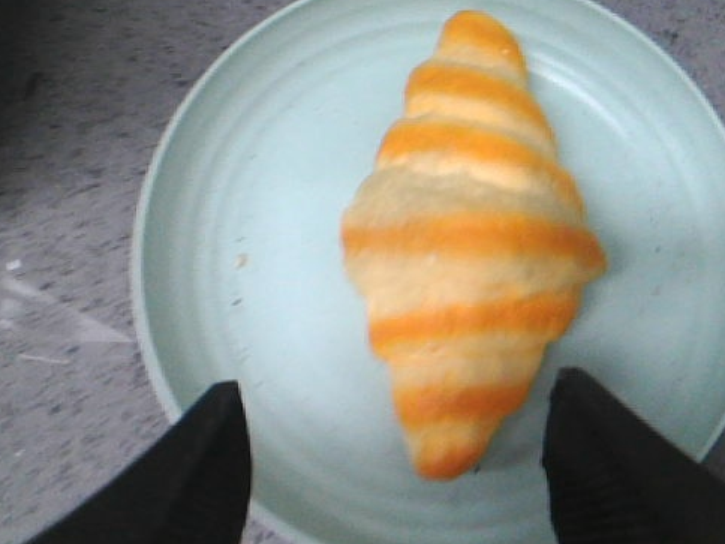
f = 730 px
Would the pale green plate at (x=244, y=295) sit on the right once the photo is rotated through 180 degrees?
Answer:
Yes.
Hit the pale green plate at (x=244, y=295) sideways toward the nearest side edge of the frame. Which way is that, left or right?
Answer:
Left.
